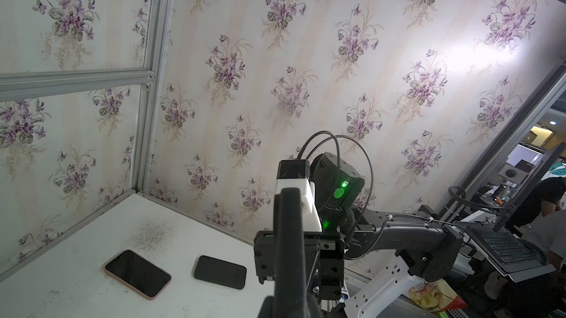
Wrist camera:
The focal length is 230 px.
The flat black rectangle located at 220,272 length? (Unit: cm)
Answer:
approximately 15.4 centimetres
The pink case located at 138,273 — real length? (Unit: cm)
Answer:
approximately 15.2 centimetres
please estimate depth for the pink case located at 138,273
(Unit: cm)
Answer:
approximately 59.6 centimetres
What's the camera's distance to the flat black rectangle located at 220,272? (Unit: cm)
Answer:
approximately 69.7 centimetres
